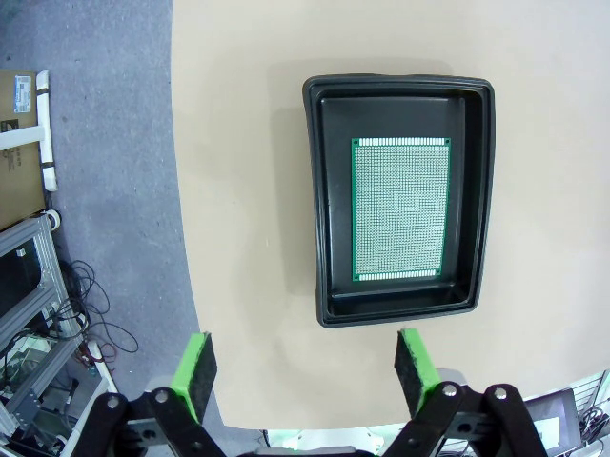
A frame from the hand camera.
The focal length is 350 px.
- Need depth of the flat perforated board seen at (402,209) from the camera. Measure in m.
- The flat perforated board seen at (402,209) sits about 0.269 meters away.
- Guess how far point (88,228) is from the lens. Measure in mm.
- Its depth is about 1227 millimeters.
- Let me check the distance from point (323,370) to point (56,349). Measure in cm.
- They're about 136.6 centimeters apart.
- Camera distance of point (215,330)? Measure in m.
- Close to 0.312 meters.
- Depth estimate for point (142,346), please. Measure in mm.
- About 1430 millimeters from the camera.
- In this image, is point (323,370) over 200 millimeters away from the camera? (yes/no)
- Yes
